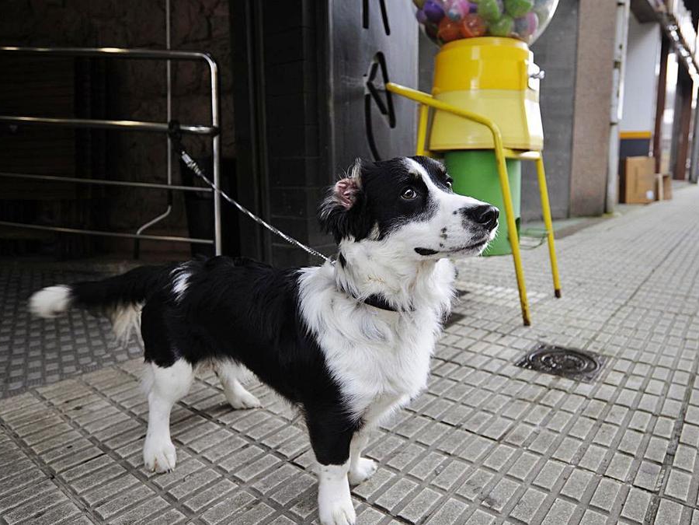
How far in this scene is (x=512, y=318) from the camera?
3.78 metres

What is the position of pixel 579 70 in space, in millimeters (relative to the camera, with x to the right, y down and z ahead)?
(4234, -3537, 8844)

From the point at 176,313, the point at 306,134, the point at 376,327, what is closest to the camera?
the point at 376,327

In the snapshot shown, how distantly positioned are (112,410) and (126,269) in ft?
8.58

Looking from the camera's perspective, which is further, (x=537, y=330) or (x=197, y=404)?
(x=537, y=330)

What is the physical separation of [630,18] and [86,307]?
1621cm

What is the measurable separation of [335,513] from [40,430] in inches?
58.5

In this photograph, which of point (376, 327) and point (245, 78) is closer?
point (376, 327)

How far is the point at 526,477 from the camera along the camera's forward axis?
75.7 inches

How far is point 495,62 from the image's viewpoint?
11.1 feet

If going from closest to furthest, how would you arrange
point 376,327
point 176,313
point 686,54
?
point 376,327 → point 176,313 → point 686,54

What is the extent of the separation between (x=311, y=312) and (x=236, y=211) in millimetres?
2691

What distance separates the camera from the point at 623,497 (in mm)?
1790

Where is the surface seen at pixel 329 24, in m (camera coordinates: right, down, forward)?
(-0.13, -1.63, 3.41)

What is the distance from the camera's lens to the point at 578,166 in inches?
369

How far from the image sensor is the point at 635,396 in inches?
99.8

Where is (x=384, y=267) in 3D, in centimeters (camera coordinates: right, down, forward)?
(12, 2, 169)

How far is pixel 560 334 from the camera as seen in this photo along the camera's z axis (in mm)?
3438

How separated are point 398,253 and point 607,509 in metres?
1.20

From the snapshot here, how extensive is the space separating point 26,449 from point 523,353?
8.74ft

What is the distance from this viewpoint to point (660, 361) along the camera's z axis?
2.95 m

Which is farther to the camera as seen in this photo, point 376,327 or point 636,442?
point 636,442

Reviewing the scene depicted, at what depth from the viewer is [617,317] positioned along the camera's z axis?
376 centimetres
